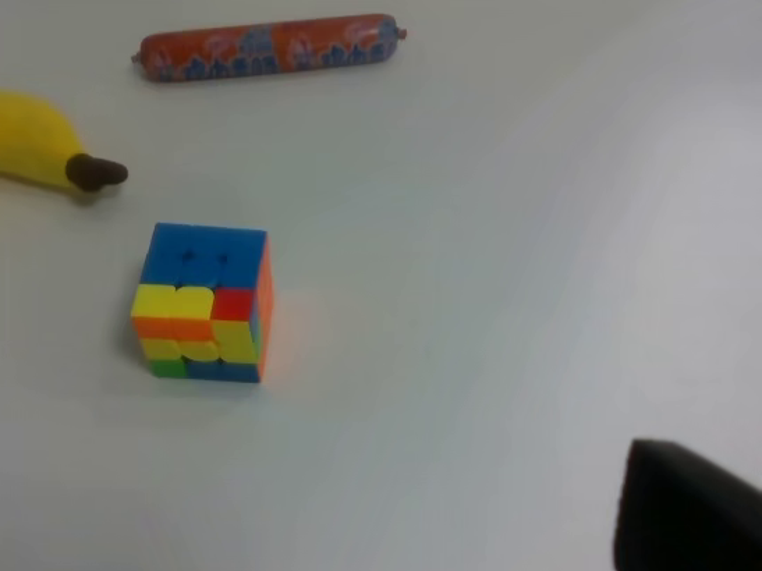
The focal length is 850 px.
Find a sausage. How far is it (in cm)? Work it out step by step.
Location: (269, 45)
Edge pixels: (132, 61), (404, 37)
Apparent span = sqrt((404 - 132)^2 + (61 - 37)^2) = 273 px
Actual span: about 20.3 cm
Distance from the camera = focal length * actual span / apparent span = 850 * 20.3 / 273 = 63.2 cm
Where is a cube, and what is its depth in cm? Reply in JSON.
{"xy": [206, 304], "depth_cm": 39.9}
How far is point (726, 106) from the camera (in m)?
0.589
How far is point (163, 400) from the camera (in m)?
0.436
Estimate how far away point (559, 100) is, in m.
0.598
